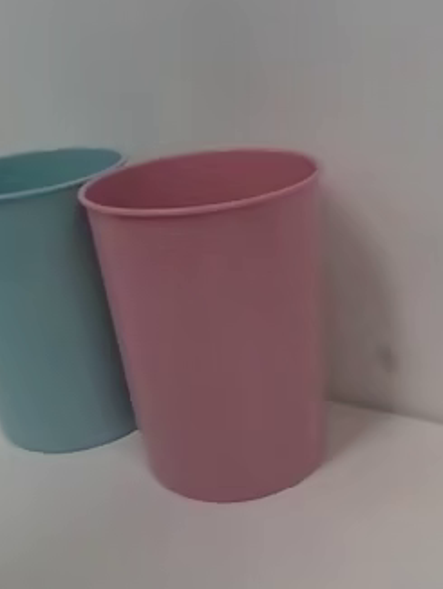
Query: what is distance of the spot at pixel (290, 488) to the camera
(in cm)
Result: 51.2
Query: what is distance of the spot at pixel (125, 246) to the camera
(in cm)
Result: 44.6
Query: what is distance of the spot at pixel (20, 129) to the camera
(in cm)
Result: 71.3
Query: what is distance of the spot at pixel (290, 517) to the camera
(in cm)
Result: 48.1
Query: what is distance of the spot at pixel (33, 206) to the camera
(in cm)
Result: 50.9
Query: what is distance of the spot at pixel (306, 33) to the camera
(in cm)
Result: 51.7
